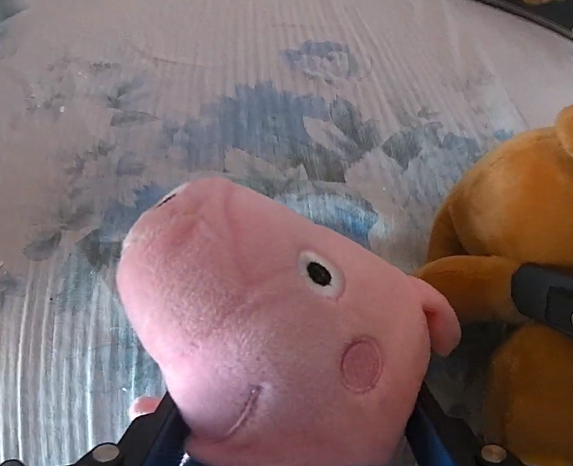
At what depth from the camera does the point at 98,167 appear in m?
0.22

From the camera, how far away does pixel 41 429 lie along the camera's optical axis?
0.453 ft

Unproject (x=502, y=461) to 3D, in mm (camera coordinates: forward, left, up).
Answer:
(58, -50, -50)

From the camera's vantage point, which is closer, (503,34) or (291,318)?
(291,318)

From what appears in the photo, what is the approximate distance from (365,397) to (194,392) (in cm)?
4.3

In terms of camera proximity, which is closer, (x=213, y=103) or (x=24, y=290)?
(x=24, y=290)

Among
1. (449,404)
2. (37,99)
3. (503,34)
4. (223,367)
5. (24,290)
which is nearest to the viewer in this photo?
(223,367)

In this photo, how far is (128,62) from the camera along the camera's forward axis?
0.921ft

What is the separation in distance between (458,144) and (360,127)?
7.4 centimetres

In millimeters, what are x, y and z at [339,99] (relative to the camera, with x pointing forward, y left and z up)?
(250, -38, 99)

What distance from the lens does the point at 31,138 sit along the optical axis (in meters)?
0.24

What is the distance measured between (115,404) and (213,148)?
6.43 inches

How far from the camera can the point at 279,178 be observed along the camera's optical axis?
213 mm

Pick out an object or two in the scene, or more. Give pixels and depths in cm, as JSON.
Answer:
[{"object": "pig toy", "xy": [274, 316], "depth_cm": 8.1}, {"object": "flowered bedspread", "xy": [239, 72], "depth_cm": 26.5}]

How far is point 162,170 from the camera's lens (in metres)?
0.22

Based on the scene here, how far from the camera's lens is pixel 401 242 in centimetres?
19.4

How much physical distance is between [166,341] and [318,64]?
10.19 inches

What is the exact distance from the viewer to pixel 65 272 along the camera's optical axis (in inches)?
7.19
